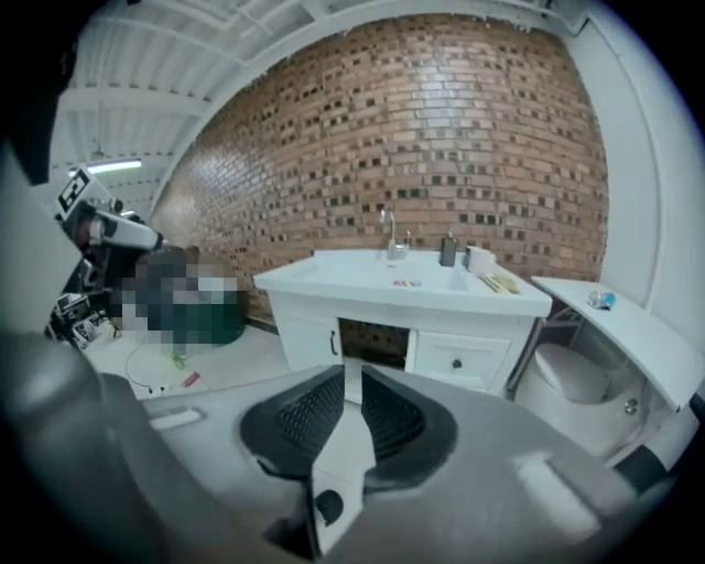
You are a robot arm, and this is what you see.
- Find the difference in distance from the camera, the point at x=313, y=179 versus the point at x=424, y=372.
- Looks like 39.8 cm.
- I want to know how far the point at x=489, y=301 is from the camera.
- Its depth is about 34.7 cm.
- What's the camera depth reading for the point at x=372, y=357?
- 121.5 cm or so.
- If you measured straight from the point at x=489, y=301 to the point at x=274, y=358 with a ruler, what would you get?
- Close to 148.2 cm.
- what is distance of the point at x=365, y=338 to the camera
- The depth is 118.7 cm.
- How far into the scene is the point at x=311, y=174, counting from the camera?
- The point at x=311, y=174 sits about 91.8 cm away.
